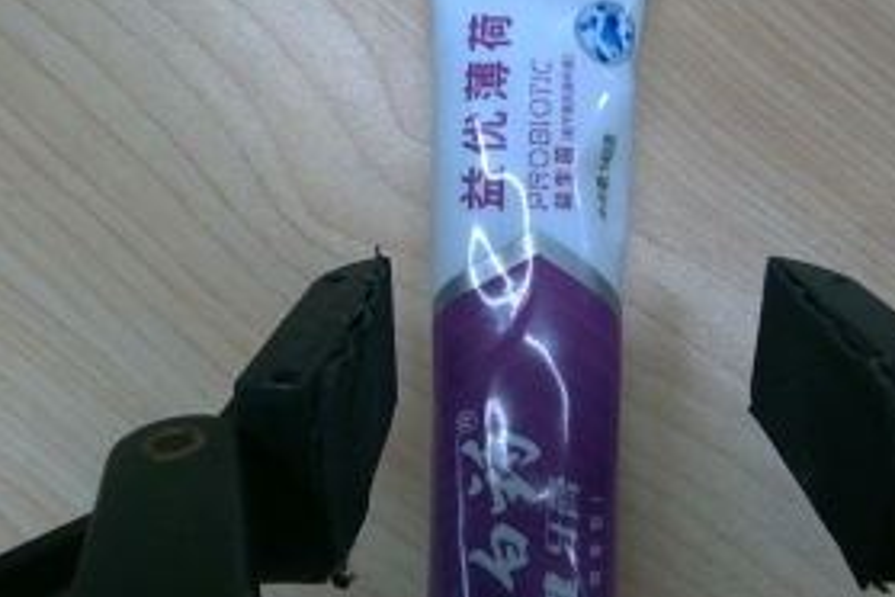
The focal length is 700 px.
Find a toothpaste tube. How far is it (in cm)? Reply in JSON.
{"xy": [537, 4], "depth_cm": 13.2}
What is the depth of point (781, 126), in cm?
14.4
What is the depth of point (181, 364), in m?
0.14
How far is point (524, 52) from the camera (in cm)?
12.9
